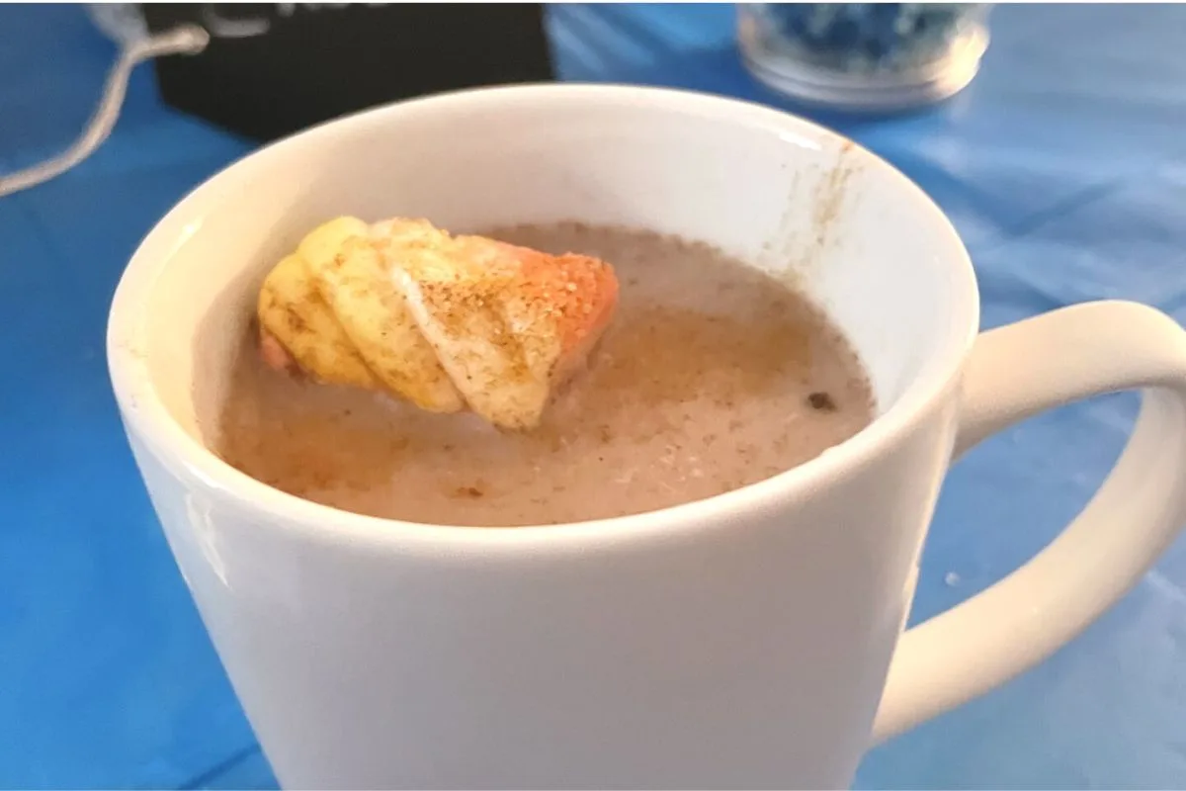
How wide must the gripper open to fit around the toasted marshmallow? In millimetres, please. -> 20
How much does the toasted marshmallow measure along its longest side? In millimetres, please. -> 39
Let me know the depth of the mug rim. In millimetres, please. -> 171
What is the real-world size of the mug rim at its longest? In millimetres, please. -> 84
